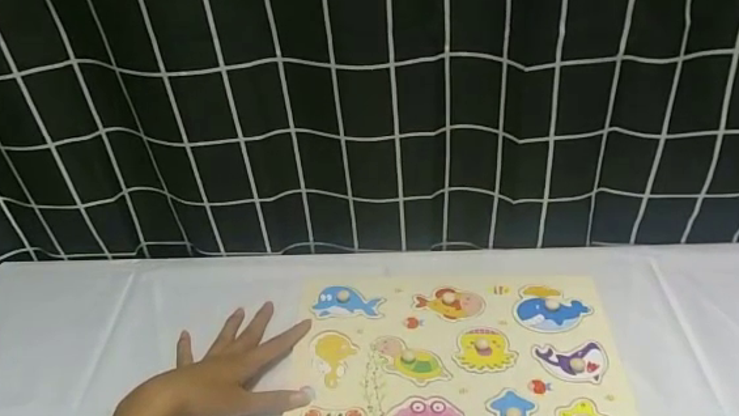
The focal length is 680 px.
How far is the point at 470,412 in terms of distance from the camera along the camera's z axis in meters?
0.582

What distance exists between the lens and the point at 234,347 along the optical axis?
645 millimetres

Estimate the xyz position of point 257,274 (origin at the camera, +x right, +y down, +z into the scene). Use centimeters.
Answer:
(-12.1, 8.0, 73.3)

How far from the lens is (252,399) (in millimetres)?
592

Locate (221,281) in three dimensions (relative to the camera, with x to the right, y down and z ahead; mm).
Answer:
(-160, 88, 729)

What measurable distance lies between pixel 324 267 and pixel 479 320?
18.2 cm

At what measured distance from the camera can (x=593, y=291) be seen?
0.686 m

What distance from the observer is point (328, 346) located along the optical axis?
0.647m

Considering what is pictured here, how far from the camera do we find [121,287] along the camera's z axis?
73.0cm

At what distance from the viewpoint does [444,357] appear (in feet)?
2.054

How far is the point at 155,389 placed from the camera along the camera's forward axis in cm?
52.8

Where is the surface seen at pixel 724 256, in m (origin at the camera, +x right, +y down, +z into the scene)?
(0.366, 0.056, 0.723)

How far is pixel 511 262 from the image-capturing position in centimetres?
73.0
